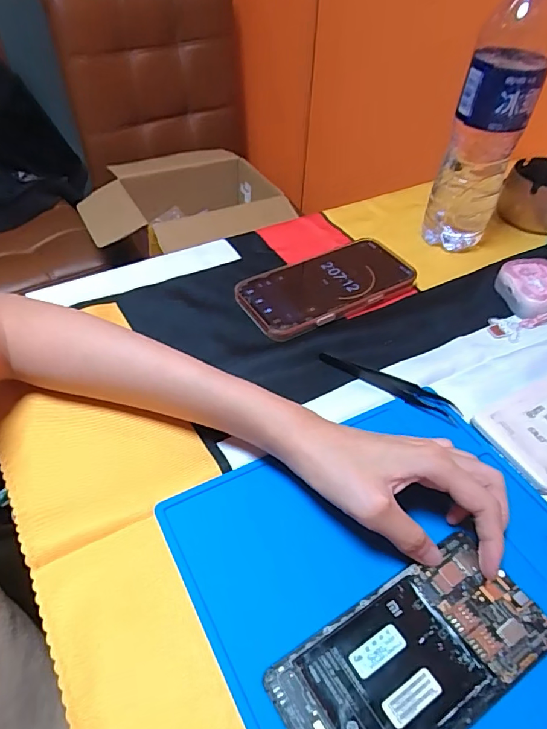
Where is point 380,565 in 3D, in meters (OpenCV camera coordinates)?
(0.063, 0.120, 0.272)

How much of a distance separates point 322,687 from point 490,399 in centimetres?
24.2

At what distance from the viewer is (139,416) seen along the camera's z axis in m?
0.350

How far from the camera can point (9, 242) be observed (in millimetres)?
1105

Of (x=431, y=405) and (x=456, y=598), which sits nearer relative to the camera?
(x=456, y=598)

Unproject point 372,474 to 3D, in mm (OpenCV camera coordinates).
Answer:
(55, 62, 262)

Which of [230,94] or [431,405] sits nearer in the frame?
[431,405]

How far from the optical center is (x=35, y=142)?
114.7cm

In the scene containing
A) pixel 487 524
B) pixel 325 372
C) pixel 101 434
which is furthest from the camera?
pixel 325 372

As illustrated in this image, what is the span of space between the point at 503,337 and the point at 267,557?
289 mm

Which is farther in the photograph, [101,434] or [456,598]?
[101,434]

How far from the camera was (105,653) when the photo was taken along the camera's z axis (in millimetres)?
239

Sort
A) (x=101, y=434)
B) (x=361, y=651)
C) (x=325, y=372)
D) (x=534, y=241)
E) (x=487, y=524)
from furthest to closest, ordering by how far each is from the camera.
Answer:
1. (x=534, y=241)
2. (x=325, y=372)
3. (x=101, y=434)
4. (x=487, y=524)
5. (x=361, y=651)

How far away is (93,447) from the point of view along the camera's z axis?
13.10 inches

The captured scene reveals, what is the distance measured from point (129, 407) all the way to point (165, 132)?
1.046 m

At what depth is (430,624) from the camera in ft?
0.811

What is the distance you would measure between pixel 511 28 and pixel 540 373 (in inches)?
11.03

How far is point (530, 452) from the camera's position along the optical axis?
32.5 cm

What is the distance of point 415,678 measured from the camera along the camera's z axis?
229 mm

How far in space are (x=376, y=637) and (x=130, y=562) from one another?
14.6 centimetres

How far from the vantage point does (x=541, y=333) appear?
43.3 cm

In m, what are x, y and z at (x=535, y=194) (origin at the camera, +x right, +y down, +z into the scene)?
(0.277, -0.177, 0.523)

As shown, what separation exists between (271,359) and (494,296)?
0.233 meters
